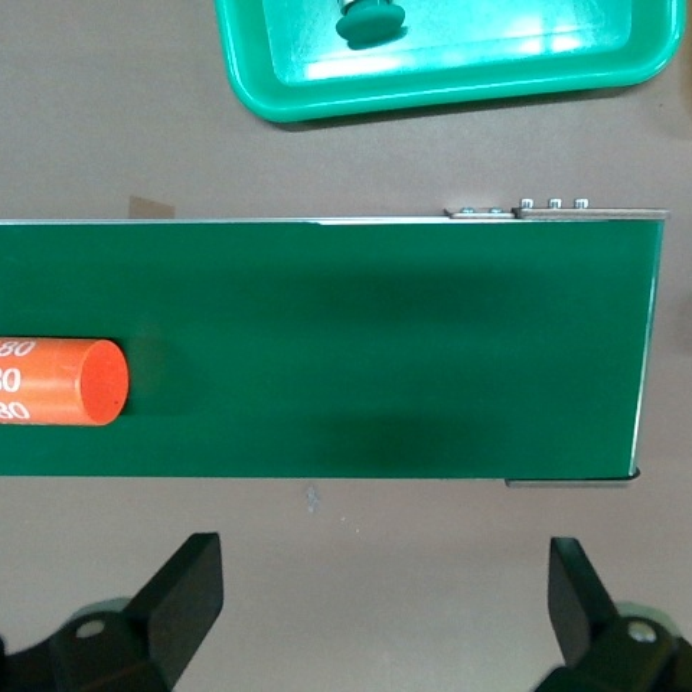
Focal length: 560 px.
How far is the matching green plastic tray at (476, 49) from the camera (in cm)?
31.0
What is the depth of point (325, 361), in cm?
30.8
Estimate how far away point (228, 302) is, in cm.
29.9
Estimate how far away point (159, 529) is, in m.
0.428
